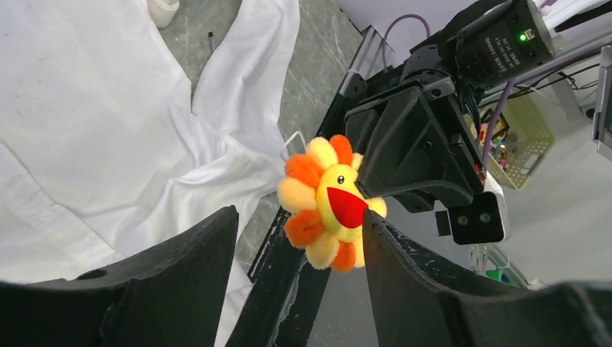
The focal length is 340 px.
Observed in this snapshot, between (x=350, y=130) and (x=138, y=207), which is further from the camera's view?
(x=138, y=207)

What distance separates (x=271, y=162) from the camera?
0.437 m

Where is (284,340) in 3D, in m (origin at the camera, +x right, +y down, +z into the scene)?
(-0.028, 0.214, 0.425)

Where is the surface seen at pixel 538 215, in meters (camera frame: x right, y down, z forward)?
(1.017, 0.184, 1.422)

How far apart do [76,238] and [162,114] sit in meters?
0.170

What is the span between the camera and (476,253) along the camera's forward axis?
823mm

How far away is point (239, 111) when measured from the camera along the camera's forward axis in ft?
1.411

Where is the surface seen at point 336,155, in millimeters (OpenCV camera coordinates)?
(16, -10, 176)

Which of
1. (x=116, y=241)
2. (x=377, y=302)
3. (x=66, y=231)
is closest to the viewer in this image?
(x=377, y=302)

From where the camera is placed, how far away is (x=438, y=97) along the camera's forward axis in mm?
215

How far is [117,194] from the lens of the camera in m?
0.357

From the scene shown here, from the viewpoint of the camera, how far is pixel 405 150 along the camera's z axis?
20.8cm

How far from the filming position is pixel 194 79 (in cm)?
45.8

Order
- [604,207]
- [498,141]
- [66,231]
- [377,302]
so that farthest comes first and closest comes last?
[604,207] → [498,141] → [66,231] → [377,302]

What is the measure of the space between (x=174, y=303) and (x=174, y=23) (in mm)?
475

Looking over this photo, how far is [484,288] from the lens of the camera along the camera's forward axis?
0.063m

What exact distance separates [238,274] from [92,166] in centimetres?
19.7

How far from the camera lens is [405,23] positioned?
0.773 m

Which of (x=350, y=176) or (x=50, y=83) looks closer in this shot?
(x=350, y=176)

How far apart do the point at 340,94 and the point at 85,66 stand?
41.9 centimetres

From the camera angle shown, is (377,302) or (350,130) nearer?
(377,302)

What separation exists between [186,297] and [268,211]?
384 mm

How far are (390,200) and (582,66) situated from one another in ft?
1.636
